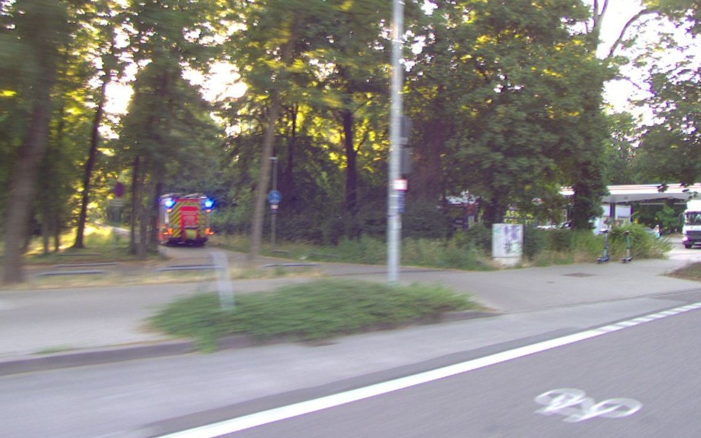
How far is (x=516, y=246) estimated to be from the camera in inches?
829

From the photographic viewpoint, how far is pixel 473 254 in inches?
794

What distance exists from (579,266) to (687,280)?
345cm

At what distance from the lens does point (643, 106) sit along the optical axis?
2222cm

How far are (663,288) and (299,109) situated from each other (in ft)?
87.3

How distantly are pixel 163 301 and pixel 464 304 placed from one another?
17.7 feet

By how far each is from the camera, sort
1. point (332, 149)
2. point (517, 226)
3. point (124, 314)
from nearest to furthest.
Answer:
point (124, 314)
point (517, 226)
point (332, 149)

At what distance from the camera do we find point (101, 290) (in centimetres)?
1087

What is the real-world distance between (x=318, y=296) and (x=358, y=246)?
14241 millimetres

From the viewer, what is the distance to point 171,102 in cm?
2547

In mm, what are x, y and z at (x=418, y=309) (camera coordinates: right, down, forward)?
(1107, 1445, 10198)

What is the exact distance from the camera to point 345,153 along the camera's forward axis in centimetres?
3424

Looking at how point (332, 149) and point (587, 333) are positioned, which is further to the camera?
point (332, 149)

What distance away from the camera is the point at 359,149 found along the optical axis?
3419 cm

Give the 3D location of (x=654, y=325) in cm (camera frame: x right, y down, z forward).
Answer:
(464, 158, 986)

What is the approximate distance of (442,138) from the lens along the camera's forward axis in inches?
1024

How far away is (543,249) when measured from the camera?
74.7ft

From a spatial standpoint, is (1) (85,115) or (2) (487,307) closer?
(2) (487,307)

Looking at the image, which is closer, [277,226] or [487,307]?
[487,307]

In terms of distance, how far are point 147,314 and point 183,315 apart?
84 centimetres

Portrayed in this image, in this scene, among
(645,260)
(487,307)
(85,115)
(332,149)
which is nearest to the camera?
(487,307)

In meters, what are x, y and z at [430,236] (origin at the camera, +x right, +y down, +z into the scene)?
(2.76, 0.61, 21.71)

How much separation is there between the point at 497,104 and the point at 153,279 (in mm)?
13838
